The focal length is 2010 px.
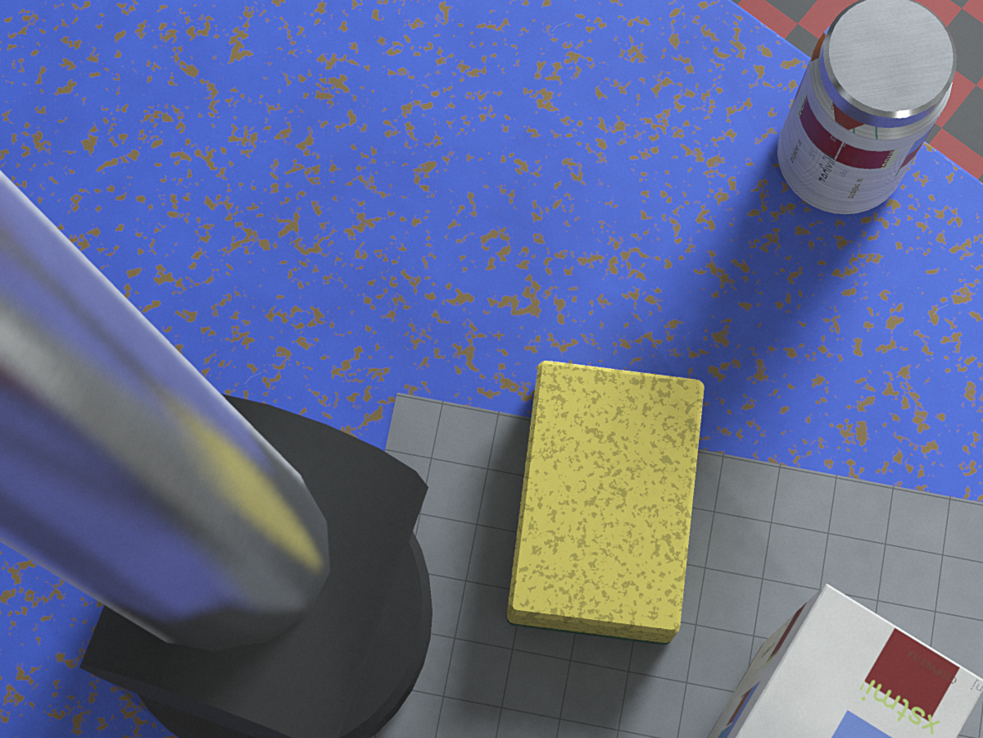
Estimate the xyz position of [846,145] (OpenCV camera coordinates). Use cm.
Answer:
(15.3, -9.6, 86.6)

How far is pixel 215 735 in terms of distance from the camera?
842 millimetres

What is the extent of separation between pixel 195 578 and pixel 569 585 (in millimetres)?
246

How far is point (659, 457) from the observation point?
87.8 centimetres

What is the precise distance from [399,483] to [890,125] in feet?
0.852

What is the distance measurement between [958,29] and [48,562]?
1539 millimetres

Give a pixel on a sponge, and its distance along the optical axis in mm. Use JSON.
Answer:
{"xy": [606, 503], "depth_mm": 872}

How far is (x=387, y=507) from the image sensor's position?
770mm

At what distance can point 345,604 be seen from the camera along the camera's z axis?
0.757 meters

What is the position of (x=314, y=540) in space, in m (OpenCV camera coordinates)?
(-0.064, 0.063, 0.733)

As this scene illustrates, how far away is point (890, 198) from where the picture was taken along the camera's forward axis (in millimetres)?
949

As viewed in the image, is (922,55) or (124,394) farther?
(922,55)

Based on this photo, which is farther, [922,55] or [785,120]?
[785,120]

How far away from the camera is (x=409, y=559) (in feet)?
2.833

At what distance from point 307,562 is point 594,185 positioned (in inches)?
11.65

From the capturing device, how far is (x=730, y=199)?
94.8 cm

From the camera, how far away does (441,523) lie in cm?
90.4

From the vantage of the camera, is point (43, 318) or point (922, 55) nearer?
point (43, 318)
